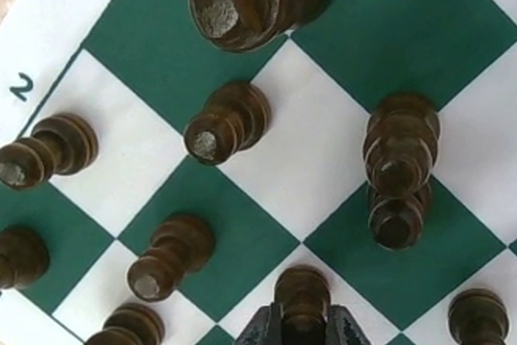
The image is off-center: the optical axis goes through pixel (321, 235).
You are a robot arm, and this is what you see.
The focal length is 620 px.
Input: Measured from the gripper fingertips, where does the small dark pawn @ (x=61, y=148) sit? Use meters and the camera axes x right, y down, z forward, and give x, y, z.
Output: (-0.060, -0.042, 0.002)
